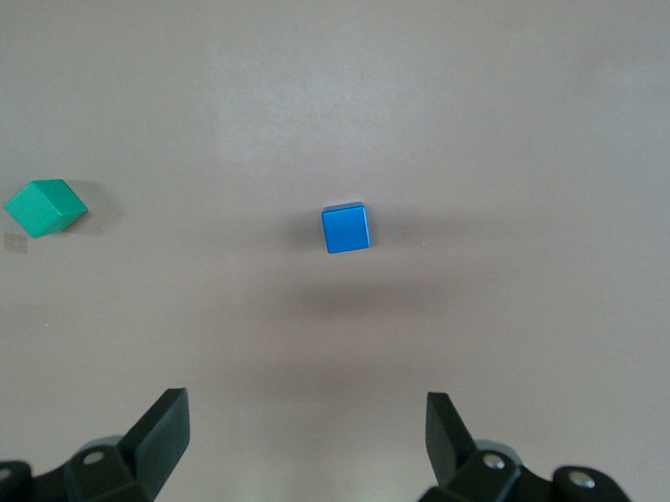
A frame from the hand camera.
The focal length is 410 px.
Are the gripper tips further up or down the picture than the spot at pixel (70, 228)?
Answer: Down
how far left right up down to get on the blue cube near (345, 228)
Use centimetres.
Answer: Right: 2.3 cm, up: 5.2 cm
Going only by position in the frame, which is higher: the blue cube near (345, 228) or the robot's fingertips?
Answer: The blue cube near (345, 228)
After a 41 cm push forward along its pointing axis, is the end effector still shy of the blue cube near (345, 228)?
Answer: Nope
